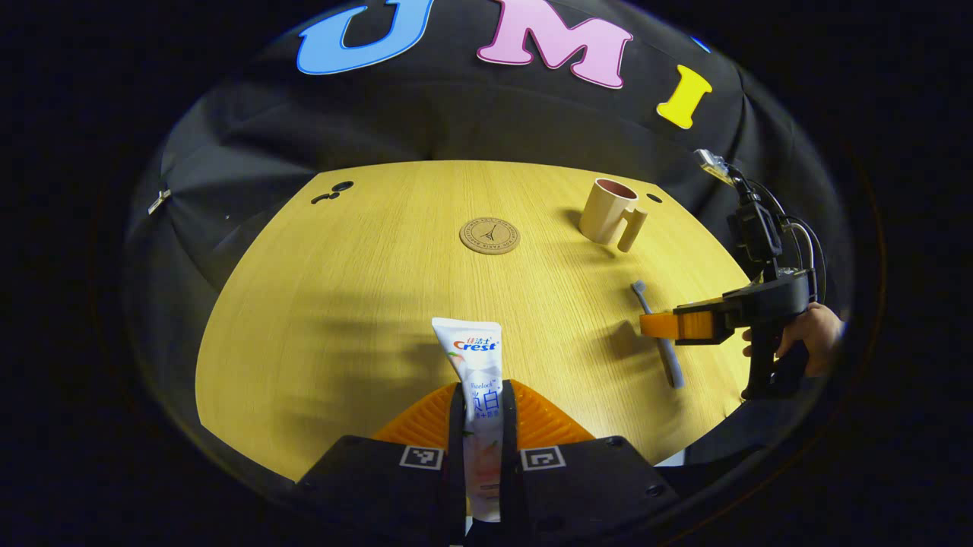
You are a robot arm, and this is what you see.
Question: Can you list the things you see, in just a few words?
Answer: Toothpaste tube, mug, coaster, toothbrush, table, two grippers, coloured letters.

Question: Teleop here, how wide is the round coaster at (489, 234) so I can set the jaws (inches)? Round it.
Answer: 4 inches.

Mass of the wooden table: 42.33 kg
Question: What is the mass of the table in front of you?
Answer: The table has a mass of 42.33 kg.

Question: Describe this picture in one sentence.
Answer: A gripper with orange fingers holds a tube of Crest toothpaste over a wooden table with a mug, a round coaster and a toothbrush, while a hand works a second gripper on the right.

Question: the round coaster at (489, 234) vs the white toothpaste tube at (476, 372), which is further away
Answer: The round coaster.

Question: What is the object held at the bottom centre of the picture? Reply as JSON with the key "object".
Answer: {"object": "toothpaste tube"}

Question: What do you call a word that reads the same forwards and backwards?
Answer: A word that reads the same in both directions is called a palindrome.

Question: Taking depth into account, what's the distance between the white toothpaste tube at (476, 372) and the wooden table at (343, 319) (inches)? Round it.
Answer: 8 inches.

